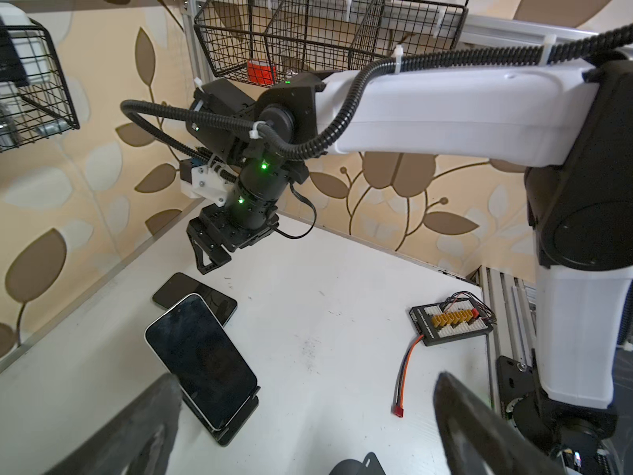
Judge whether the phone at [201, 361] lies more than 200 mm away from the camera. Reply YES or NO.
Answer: YES
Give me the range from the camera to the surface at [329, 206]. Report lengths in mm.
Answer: Somewhere near 703 mm.
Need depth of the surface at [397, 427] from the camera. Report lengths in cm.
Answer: Approximately 39.0 cm.
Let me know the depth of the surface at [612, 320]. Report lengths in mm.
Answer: I'd estimate 232 mm.
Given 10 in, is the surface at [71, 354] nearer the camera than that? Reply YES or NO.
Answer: NO
